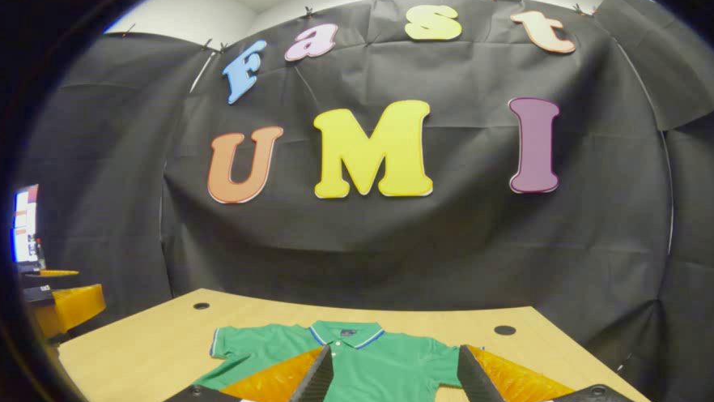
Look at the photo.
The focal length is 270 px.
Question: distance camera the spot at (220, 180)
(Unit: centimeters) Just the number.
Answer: 85.7

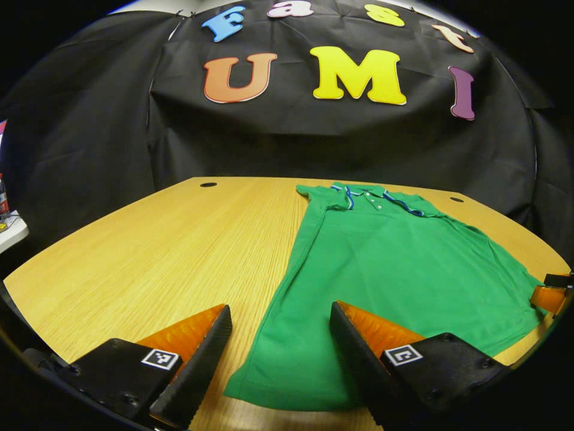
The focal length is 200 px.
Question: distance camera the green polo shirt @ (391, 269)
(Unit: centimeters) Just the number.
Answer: 18.6

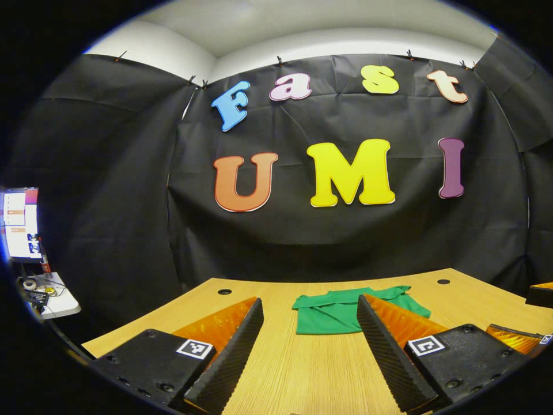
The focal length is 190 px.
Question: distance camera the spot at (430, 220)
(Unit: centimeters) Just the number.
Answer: 53.6

